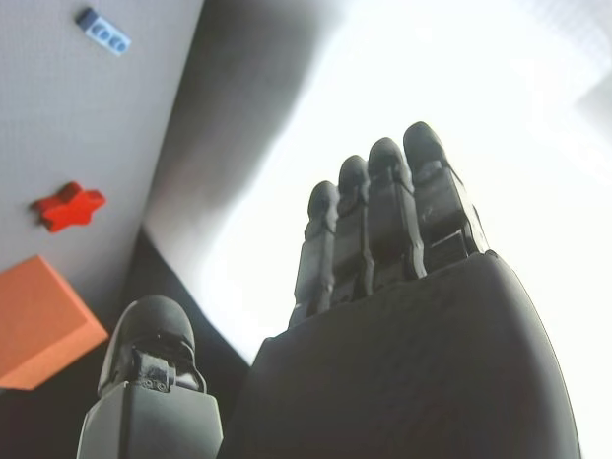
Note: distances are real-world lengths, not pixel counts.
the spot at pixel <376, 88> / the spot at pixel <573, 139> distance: 15.8 centimeters
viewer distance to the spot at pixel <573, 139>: 21.1 centimeters
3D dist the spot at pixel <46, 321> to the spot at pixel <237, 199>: 24.7 centimeters
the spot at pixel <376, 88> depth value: 29.4 centimeters
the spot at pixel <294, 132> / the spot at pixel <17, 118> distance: 22.9 centimeters
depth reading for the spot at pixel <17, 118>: 25.8 centimeters
